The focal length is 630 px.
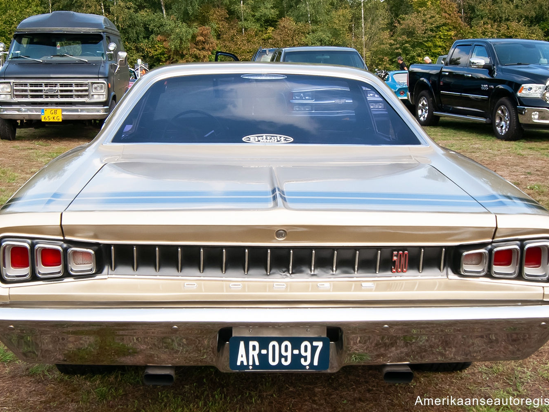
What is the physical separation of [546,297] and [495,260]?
9.0 inches

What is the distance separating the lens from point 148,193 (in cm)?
236

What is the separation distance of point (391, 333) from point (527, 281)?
1.78 ft

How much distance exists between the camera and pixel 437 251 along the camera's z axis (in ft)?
7.35

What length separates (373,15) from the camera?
51849mm

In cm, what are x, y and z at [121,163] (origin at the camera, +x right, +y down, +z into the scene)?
(-71, -20, 291)

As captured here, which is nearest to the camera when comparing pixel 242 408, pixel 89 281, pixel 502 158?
pixel 89 281

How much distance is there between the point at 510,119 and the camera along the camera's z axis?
1128 cm

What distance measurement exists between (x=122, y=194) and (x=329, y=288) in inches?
33.6

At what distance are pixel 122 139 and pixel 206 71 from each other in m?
0.63

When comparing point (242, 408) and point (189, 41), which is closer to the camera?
point (242, 408)

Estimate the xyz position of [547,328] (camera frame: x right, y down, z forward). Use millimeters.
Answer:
(956, 431, 2202)

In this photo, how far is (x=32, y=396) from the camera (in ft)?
9.30

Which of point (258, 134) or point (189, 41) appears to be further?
point (189, 41)

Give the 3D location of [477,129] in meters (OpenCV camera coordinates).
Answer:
(4.36, -1.65, 13.52)

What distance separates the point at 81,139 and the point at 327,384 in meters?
9.97

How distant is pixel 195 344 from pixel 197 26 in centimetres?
4667

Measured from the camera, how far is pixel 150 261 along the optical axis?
7.21 feet

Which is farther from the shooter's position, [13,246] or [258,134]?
[258,134]

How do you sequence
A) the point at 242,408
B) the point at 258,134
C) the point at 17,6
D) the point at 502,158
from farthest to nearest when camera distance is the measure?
the point at 17,6
the point at 502,158
the point at 258,134
the point at 242,408

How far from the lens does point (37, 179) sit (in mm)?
2755

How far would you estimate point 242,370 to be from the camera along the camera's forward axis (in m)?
2.20

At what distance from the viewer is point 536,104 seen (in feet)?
35.2
